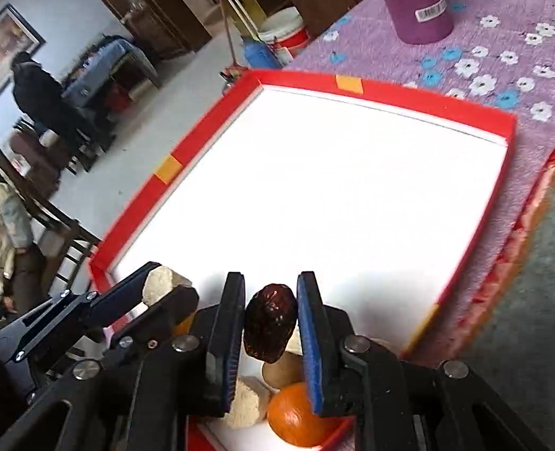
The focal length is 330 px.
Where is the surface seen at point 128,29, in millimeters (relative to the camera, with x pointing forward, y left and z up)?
(3642, 2105, 2731)

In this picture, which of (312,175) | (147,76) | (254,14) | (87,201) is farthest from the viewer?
(147,76)

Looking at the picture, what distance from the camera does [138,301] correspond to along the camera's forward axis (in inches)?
6.70

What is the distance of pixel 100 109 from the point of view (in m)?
3.195

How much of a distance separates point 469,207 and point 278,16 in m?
2.022

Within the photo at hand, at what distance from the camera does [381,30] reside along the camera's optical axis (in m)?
0.299

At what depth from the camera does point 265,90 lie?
0.316 meters

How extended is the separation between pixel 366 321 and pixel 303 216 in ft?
0.273

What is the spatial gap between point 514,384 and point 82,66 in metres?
4.463

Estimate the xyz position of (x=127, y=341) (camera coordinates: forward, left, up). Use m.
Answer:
(0.132, 0.068, -0.054)

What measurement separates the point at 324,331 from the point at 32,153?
394.7cm

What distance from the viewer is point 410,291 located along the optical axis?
0.154m

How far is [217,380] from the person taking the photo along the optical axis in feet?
0.238

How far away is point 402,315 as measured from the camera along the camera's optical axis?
150mm

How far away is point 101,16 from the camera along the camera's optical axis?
353.9 centimetres

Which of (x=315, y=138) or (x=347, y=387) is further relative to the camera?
(x=315, y=138)

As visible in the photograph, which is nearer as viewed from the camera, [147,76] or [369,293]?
[369,293]

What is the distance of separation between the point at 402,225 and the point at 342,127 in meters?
0.100

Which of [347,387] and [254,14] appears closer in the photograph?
[347,387]

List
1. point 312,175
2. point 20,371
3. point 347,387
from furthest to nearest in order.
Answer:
point 312,175, point 20,371, point 347,387

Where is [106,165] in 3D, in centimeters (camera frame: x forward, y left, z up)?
(280.7, 165.0, 55.5)

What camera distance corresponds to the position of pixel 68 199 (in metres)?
2.980

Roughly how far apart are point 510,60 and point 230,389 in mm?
295
